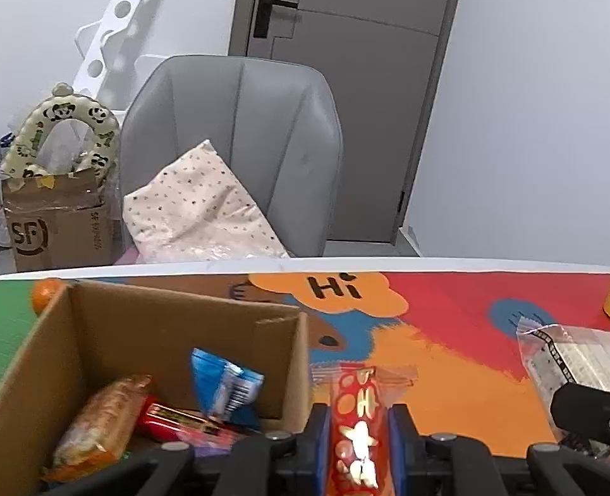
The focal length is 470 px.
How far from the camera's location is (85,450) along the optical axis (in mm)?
216

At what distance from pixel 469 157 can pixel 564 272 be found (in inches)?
44.21

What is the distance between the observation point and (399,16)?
69.03 inches

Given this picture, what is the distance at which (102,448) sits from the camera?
0.221 metres

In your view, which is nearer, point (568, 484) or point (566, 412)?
point (568, 484)

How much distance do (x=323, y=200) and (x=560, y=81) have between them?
0.816m

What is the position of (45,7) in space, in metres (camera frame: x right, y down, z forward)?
(-1.013, -0.941, 1.433)

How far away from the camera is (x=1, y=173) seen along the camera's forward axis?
1372mm

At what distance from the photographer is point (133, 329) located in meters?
0.285

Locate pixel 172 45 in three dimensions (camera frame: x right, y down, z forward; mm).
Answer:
(-521, -785, 1652)

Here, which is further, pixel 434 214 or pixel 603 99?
pixel 434 214

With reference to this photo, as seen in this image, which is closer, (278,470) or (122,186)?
(278,470)

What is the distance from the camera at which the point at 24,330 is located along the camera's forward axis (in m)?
0.375

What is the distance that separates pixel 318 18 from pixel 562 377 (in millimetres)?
1822

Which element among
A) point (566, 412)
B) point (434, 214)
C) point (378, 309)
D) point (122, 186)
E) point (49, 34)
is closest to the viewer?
point (566, 412)

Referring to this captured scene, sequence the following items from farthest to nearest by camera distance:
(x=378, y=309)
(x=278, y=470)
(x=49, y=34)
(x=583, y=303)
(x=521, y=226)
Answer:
(x=49, y=34)
(x=521, y=226)
(x=583, y=303)
(x=378, y=309)
(x=278, y=470)

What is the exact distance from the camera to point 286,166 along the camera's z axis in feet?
3.302

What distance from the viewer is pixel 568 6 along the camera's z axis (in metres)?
1.098

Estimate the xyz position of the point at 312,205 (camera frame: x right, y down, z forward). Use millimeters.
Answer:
(15, -87, 979)

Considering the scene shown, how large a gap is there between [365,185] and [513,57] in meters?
0.913

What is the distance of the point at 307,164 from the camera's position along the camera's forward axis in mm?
977

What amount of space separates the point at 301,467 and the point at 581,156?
1.270 metres

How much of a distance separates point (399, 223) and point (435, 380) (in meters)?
1.896
